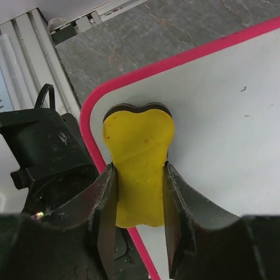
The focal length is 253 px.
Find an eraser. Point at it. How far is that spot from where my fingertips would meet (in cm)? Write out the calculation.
Where the fingertips would meet: pixel (141, 169), depth ≈ 15.0 cm
Eraser: pixel (138, 146), depth ≈ 13.4 cm
Forward = object depth − fingertip depth = 13.4 − 15.0 = -1.6 cm
Right of the fingertips ≈ -0.1 cm
Down from the fingertips ≈ -1.4 cm
Straight-line distance = √(forward² + right² + down²) = √((-1.6)² + (-0.1)² + (-1.4)²) = 2.1 cm
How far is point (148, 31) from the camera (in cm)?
38.6
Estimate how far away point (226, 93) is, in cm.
14.1
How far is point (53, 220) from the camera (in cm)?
6.8
